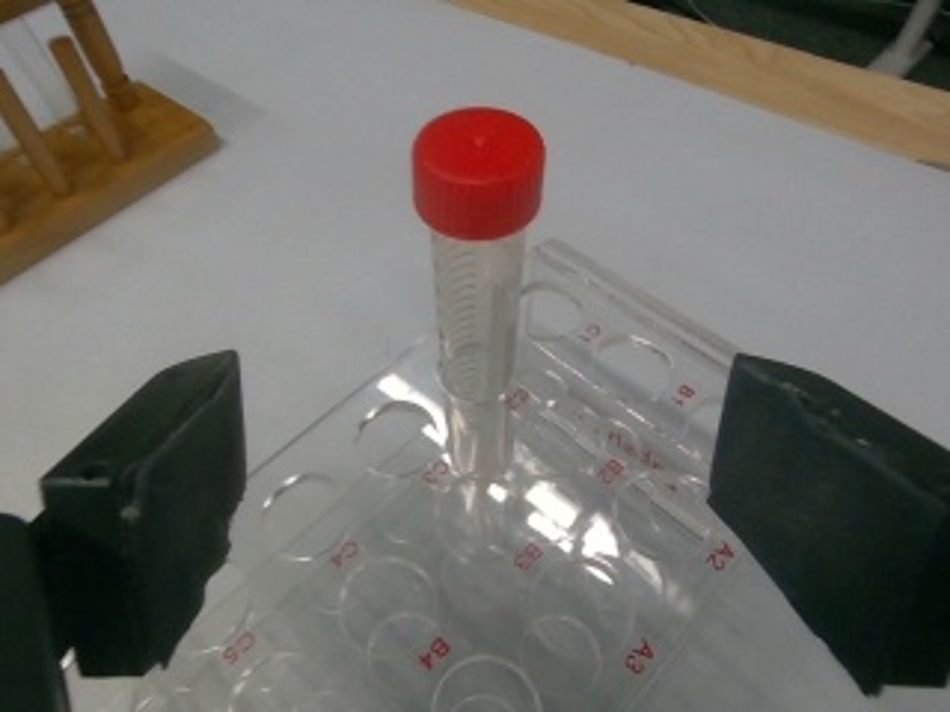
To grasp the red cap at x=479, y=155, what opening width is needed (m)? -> 0.019
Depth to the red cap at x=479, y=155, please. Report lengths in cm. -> 9.7
